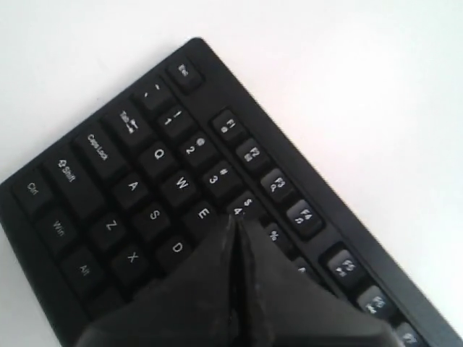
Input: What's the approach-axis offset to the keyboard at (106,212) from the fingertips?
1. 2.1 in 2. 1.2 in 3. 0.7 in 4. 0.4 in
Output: 1. 2.1 in
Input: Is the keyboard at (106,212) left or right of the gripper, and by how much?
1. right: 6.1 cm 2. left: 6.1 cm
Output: 2. left: 6.1 cm
